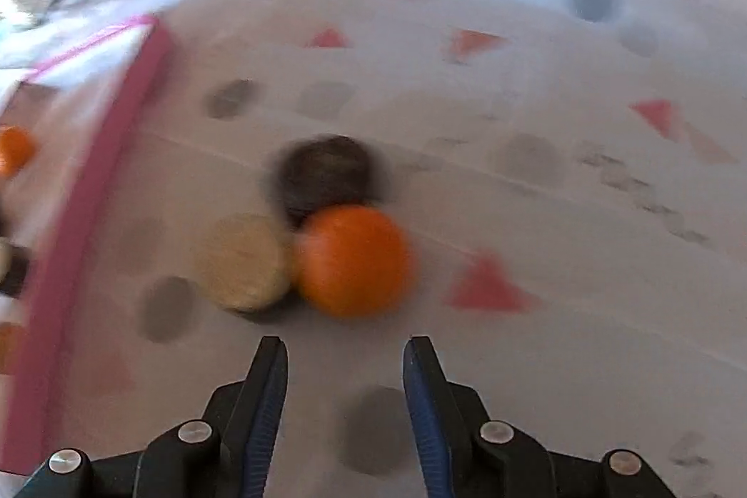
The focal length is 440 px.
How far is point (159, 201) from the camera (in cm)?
21.1
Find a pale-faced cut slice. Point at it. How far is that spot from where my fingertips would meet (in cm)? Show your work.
Where the fingertips would meet: pixel (347, 352), depth ≈ 12.9 cm
Pale-faced cut slice: pixel (247, 260), depth ≈ 15.2 cm
Ahead = object depth - fingertip depth = 15.2 - 12.9 = 2.3 cm
Right of the fingertips ≈ -3.5 cm
Down from the fingertips ≈ -2.6 cm
Distance = sqrt(ahead^2 + right^2 + down^2) = sqrt(2.3^2 + (-3.5)^2 + (-2.6)^2) = 4.9 cm
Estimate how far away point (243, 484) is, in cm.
6.8
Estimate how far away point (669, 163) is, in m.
0.153
